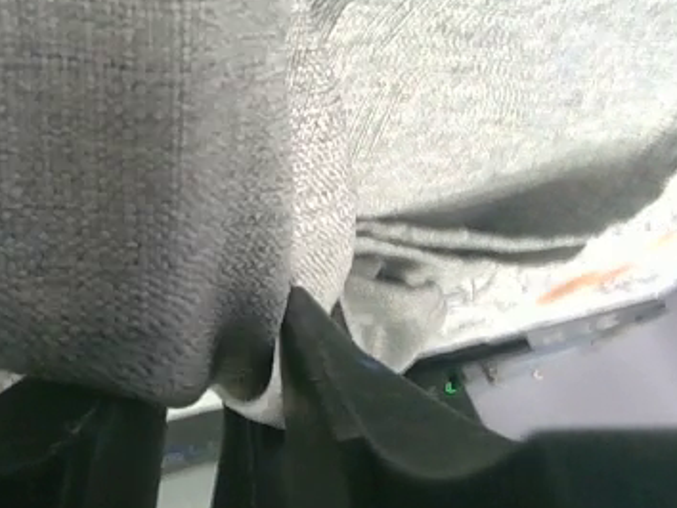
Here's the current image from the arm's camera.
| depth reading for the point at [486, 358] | 53.0 cm |
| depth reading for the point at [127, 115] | 9.1 cm |
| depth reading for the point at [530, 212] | 25.6 cm |
